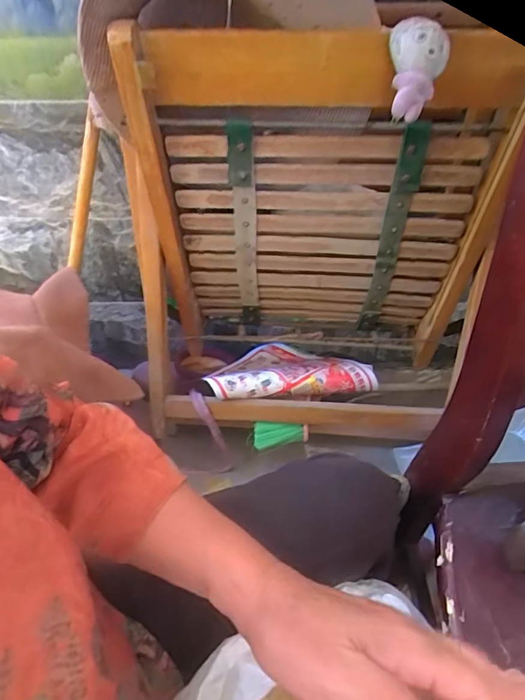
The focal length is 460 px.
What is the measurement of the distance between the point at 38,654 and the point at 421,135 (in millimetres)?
639

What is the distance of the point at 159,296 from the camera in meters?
0.726

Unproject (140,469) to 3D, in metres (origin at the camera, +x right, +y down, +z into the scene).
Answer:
(-0.079, 0.077, 0.295)

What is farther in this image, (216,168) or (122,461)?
(216,168)

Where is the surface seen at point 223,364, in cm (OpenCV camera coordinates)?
(-8.7, 3.2, 102.5)

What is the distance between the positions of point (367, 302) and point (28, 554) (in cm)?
69.9

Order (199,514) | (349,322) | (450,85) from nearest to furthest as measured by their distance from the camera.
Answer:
(199,514), (450,85), (349,322)

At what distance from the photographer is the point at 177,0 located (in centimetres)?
56.7

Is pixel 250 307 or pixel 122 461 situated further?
pixel 250 307

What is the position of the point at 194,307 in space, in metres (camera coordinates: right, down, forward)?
(-0.125, -0.078, 0.837)

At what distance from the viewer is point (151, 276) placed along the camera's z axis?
71.0cm

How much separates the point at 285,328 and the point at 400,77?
0.495 m

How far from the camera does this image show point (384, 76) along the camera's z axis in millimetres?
523

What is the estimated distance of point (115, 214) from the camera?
2.735ft

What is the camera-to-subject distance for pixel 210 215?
67.5 centimetres

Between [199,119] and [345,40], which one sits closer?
[345,40]

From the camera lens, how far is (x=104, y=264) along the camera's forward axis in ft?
3.002

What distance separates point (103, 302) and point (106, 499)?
757mm

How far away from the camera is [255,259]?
72.5cm

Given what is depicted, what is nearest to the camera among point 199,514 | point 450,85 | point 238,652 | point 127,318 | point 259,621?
point 259,621

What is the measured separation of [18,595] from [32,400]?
12.2 cm

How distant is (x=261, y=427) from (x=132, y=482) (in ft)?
1.760

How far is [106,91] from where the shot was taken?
21.76 inches
